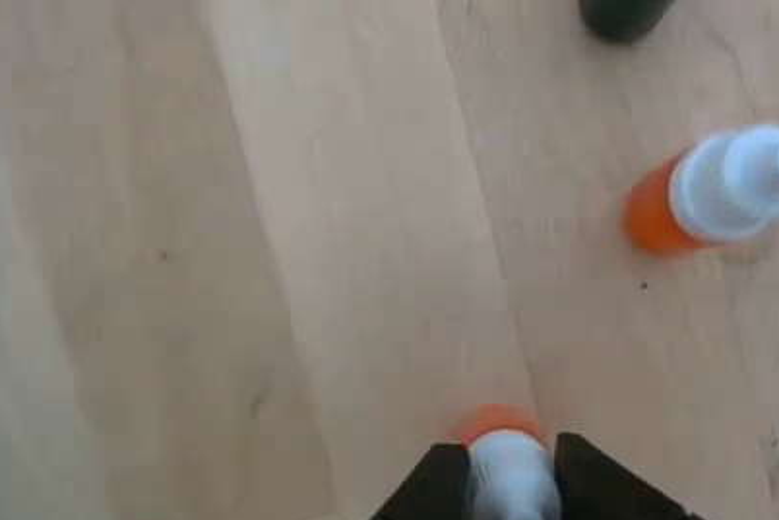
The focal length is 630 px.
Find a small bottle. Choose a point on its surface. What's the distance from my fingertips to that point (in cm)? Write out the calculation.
Where the fingertips would meet: pixel (510, 459), depth: about 10.9 cm
Small bottle: pixel (727, 187), depth: about 9.5 cm
Forward = object depth - fingertip depth = 9.5 - 10.9 = -1.4 cm
Right of the fingertips: about 3.2 cm
Down from the fingertips: about -4.3 cm
Distance = sqrt(forward^2 + right^2 + down^2) = sqrt((-1.4)^2 + 3.2^2 + (-4.3)^2) = 5.5 cm
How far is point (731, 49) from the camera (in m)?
0.133
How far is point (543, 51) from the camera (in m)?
0.132
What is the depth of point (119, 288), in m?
0.132
